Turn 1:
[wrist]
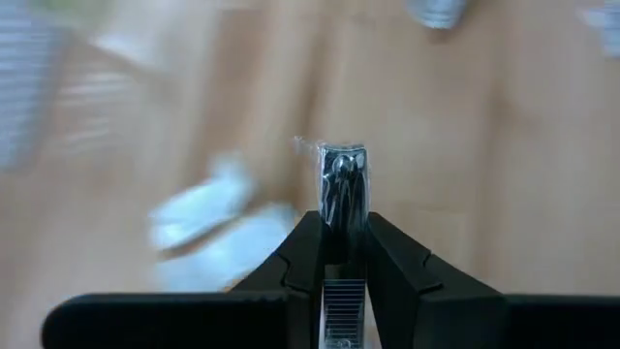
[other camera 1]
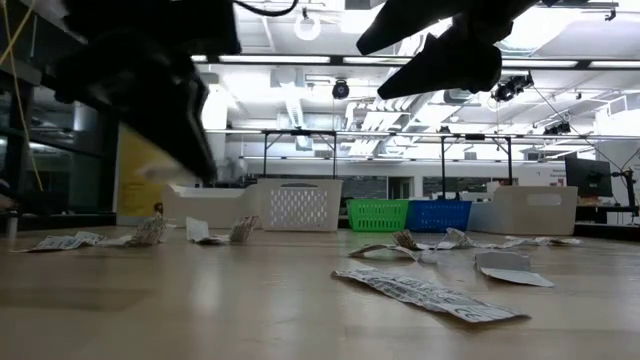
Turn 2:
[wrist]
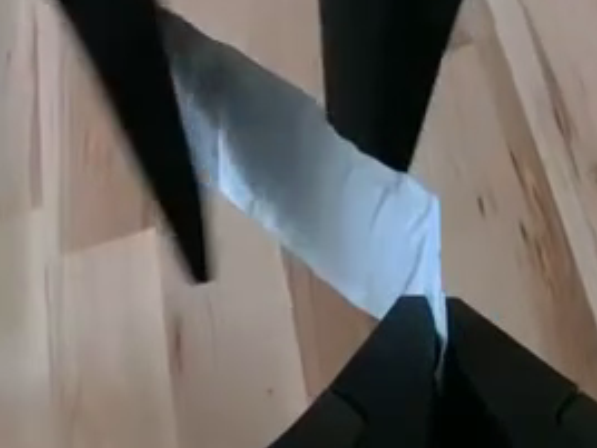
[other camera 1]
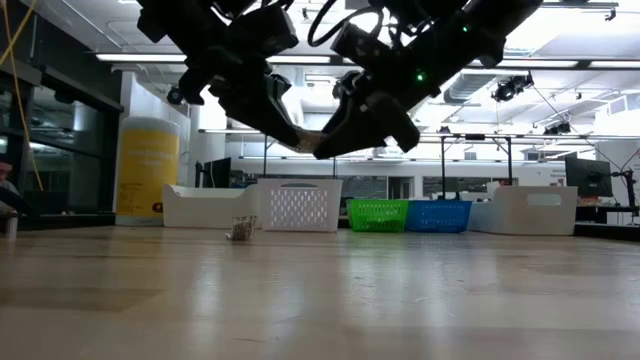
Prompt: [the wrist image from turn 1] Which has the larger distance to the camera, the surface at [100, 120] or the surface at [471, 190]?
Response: the surface at [100, 120]

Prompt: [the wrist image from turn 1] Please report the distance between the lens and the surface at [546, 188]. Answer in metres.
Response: 0.152 metres

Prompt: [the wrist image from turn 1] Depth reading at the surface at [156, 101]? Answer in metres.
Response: 0.222 metres

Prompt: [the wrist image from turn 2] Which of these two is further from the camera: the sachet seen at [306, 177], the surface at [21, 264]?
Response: the surface at [21, 264]

